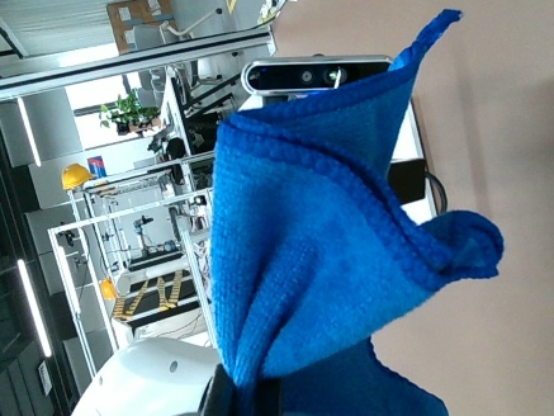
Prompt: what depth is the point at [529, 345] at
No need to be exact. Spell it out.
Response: sixty-three centimetres

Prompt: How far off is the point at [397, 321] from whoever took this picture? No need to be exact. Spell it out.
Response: ninety-eight centimetres

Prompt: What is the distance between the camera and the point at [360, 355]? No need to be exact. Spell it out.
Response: seventeen centimetres

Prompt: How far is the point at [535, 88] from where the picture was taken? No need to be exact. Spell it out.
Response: fifty-two centimetres

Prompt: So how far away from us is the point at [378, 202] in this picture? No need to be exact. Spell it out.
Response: thirteen centimetres

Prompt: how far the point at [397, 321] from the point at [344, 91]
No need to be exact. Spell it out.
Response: ninety-one centimetres

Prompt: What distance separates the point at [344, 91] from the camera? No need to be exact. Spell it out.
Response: thirteen centimetres

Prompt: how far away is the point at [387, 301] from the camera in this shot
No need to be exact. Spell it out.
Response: thirteen centimetres

